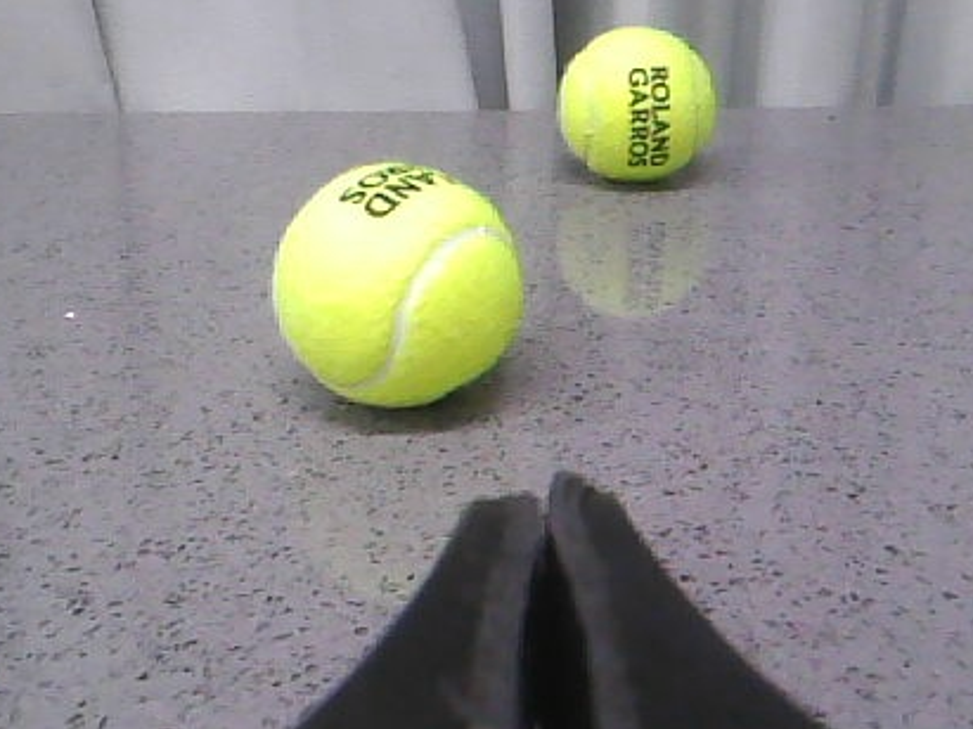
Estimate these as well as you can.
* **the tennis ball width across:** 6.9 cm
